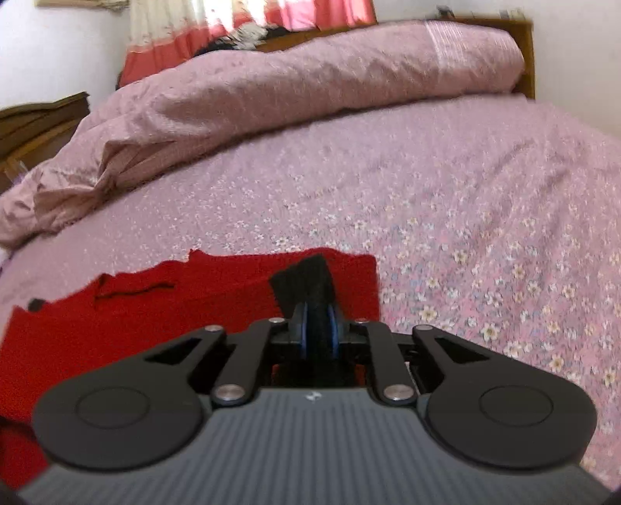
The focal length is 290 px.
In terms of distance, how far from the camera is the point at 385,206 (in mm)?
259

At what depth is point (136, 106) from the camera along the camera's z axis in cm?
87.7

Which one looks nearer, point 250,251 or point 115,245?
point 250,251

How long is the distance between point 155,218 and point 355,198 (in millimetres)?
294

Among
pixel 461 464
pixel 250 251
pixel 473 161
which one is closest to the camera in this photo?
pixel 461 464

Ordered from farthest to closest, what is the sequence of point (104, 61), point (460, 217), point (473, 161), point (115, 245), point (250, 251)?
point (104, 61) > point (115, 245) > point (473, 161) > point (250, 251) > point (460, 217)

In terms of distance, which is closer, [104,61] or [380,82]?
[380,82]

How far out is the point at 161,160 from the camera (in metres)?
0.522

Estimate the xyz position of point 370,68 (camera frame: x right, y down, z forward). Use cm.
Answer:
(11.0, -33.6, 48.7)

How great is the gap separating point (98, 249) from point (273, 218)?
0.304 meters

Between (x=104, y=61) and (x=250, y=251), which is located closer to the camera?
(x=250, y=251)

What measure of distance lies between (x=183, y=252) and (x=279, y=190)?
137mm

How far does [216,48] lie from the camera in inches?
72.39

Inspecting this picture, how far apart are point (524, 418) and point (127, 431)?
3.10 inches

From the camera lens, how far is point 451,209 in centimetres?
23.1

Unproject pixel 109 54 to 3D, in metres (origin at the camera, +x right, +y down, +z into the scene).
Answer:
(-1.792, -1.618, 1.638)

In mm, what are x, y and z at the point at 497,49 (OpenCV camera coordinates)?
(429, -447, 465)

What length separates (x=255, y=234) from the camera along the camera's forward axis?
278mm

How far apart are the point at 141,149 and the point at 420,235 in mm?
551

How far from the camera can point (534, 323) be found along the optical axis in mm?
129

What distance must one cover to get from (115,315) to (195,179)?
1.010 feet

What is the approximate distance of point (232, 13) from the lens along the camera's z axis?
191.9 centimetres

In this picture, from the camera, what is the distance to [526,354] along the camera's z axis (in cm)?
11.8
